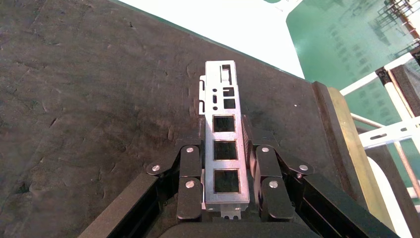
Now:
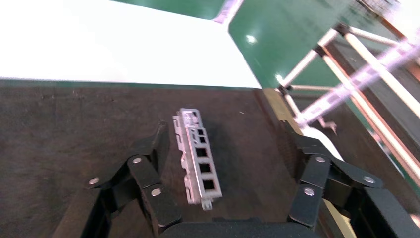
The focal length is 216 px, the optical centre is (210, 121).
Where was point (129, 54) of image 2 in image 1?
[171, 1]
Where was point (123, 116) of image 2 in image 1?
[138, 51]
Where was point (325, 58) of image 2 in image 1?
[388, 85]
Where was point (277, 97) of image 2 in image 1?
[341, 102]
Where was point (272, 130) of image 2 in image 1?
[329, 142]
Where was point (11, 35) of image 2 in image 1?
out of view
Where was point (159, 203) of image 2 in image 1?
on the gripper
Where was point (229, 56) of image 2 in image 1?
[281, 48]
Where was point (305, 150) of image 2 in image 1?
on the gripper
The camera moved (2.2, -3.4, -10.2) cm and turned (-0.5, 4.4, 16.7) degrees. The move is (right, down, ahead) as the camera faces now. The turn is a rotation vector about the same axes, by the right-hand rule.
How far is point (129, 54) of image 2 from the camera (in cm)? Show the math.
Match in image 1: (171, 1)
Lens distortion: small
Without the rotation = (171, 1) rotated by (0.5, -4.4, -16.7) degrees = (119, 15)
Shift in y = 15 - 54 = -39 px
Pixels from centre = 15 - 121 = -106 px
Depth = (focal length * move down - pixels from centre * move ahead) / shift = (216 * (-3.4) - (-106) * (-10.2)) / (-39) = (-734.4 - 1081.2) / (-39) = -1815.6 / (-39) = 46.6 cm
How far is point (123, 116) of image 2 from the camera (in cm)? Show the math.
Match in image 1: (138, 51)
Lens distortion: small
Without the rotation = (138, 51) rotated by (0.5, -4.4, -16.7) degrees = (101, 74)
Shift in y = 74 - 116 = -42 px
Pixels from centre = 74 - 121 = -47 px
Depth = (focal length * move down - pixels from centre * move ahead) / shift = (216 * (-3.4) - (-47) * (-10.2)) / (-42) = (-734.4 - 479.4) / (-42) = -1213.8 / (-42) = 28.9 cm
